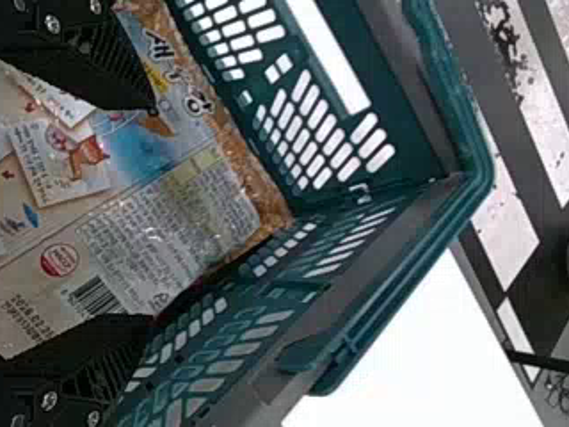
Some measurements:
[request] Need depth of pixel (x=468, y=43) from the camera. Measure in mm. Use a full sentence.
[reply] Pixel (x=468, y=43) sits 1745 mm from the camera.
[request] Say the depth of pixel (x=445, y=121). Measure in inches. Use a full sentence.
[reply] From the viewpoint of this photo, pixel (x=445, y=121) is 6.5 in away.
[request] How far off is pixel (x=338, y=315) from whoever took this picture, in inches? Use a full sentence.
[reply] In camera coordinates, pixel (x=338, y=315) has a depth of 5.1 in.
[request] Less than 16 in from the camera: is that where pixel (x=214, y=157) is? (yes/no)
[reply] Yes
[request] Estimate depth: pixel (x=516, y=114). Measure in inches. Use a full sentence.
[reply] The range from the camera to pixel (x=516, y=114) is 74.3 in.
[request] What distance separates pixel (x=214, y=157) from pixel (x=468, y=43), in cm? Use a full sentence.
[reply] The direct distance between pixel (x=214, y=157) and pixel (x=468, y=43) works out to 191.3 cm.
